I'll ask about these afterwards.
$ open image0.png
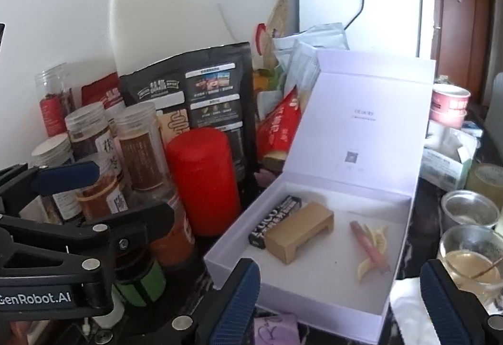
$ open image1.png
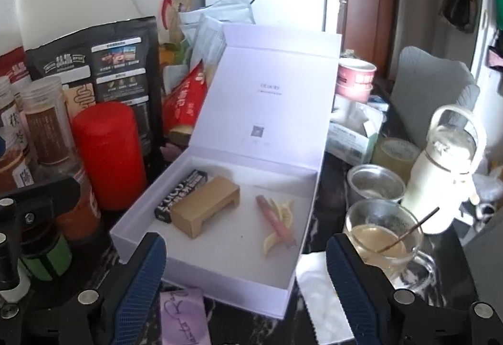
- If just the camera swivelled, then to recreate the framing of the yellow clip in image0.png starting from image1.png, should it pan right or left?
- Left.
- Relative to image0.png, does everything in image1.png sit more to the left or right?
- Left.
